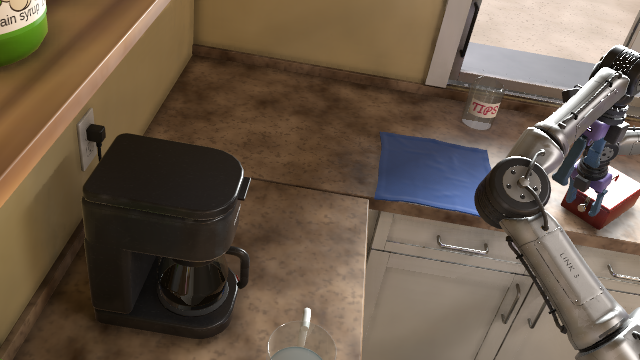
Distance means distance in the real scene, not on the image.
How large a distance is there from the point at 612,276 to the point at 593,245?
174mm

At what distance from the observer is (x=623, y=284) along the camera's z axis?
5.518 ft

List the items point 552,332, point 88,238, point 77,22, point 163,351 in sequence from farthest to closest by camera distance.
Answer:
point 552,332
point 163,351
point 88,238
point 77,22

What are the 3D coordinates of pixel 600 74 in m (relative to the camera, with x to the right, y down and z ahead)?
(0.464, -0.175, 1.006)

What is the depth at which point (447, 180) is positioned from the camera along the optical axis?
1.651 meters

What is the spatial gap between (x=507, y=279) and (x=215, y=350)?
0.934 m

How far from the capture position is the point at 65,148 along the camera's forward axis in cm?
114.9

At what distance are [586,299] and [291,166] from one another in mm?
899

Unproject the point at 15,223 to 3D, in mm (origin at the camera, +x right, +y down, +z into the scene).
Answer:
(-503, 72, 1003)

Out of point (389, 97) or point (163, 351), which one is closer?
point (163, 351)

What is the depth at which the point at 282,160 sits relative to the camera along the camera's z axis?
162.3 centimetres

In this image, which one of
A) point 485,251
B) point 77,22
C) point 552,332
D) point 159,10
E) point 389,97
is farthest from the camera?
point 389,97

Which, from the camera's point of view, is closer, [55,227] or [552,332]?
[55,227]

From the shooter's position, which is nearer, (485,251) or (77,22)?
(77,22)

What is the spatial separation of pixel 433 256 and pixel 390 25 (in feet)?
2.438

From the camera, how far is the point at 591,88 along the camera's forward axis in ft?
3.254

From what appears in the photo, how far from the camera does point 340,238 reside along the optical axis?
4.626 ft

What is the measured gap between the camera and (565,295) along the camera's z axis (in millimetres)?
866

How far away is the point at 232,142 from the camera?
1656mm

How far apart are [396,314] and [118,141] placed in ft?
3.591

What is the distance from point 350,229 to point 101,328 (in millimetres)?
593

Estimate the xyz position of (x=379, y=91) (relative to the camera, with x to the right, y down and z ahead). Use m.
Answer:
(0.197, -0.293, 2.010)

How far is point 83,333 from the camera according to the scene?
1.107 meters
